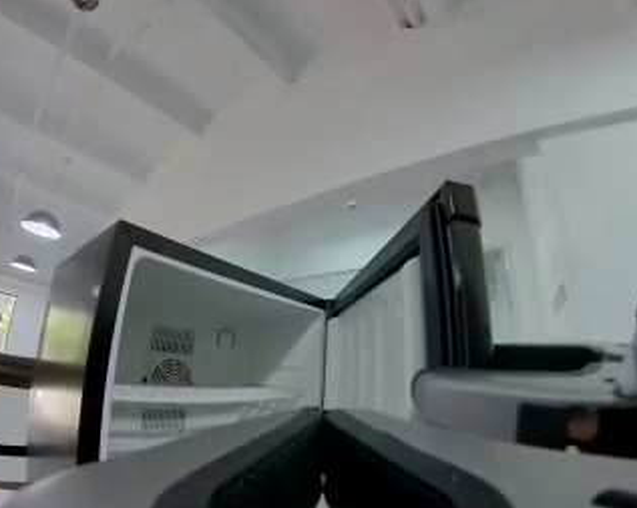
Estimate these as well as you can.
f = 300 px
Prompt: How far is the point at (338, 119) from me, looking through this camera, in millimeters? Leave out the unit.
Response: 2123

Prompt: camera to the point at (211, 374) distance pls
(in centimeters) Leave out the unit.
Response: 57.6

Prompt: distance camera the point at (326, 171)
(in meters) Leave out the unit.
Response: 2.033

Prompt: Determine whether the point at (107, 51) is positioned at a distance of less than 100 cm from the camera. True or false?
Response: false

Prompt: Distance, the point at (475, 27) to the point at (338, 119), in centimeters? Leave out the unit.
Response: 117.0

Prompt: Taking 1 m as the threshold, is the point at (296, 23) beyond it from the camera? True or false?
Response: true

